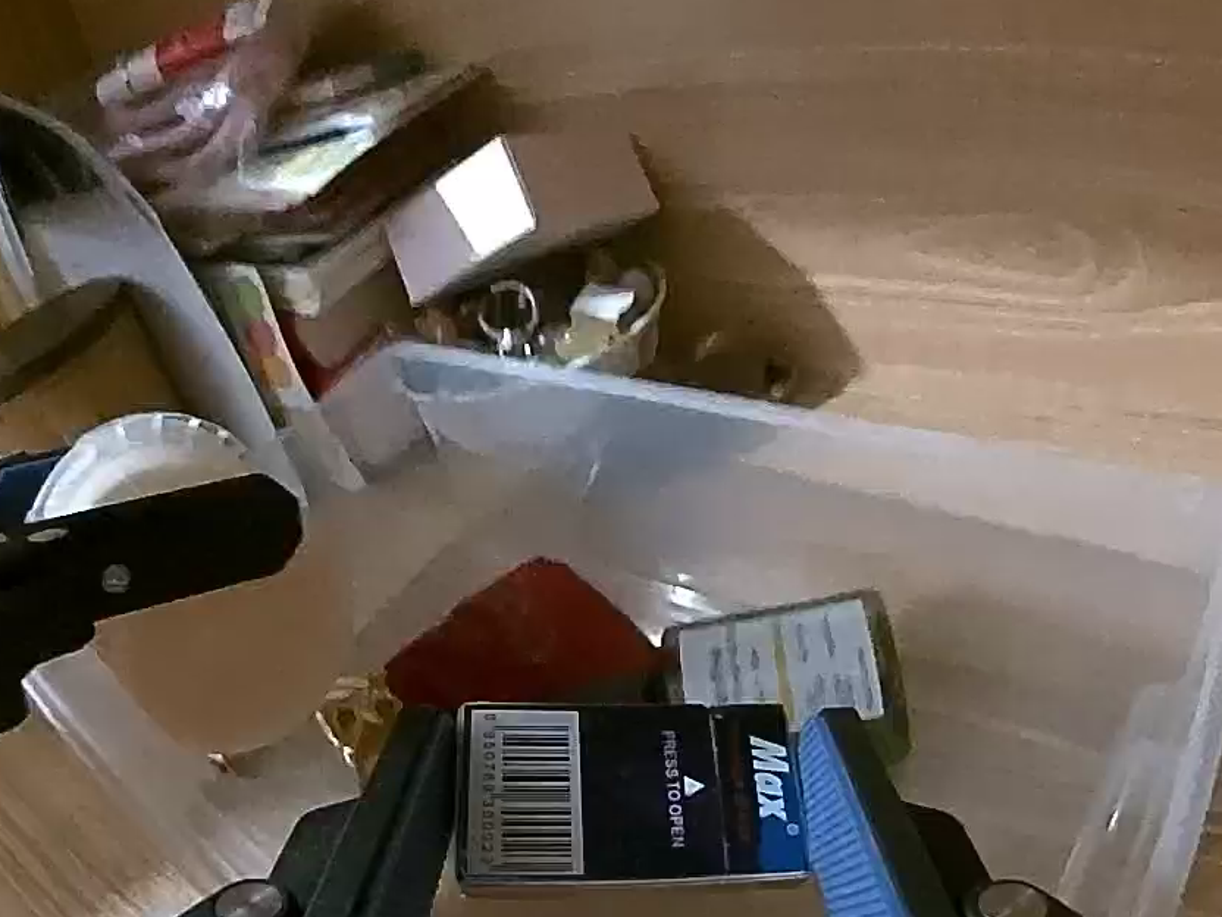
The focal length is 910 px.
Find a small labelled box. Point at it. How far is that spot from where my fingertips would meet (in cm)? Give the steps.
Where the fingertips would meet: pixel (630, 758), depth ~ 12.9 cm
Small labelled box: pixel (533, 193), depth ~ 28.0 cm
Ahead = object depth - fingertip depth = 28.0 - 12.9 = 15.1 cm
Right of the fingertips ~ -3.0 cm
Down from the fingertips ~ -13.8 cm
Distance = sqrt(ahead**2 + right**2 + down**2) = sqrt(15.1**2 + (-3.0)**2 + (-13.8)**2) = 20.7 cm
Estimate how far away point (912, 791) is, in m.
0.204
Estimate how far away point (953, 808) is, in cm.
19.8
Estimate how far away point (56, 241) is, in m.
0.343
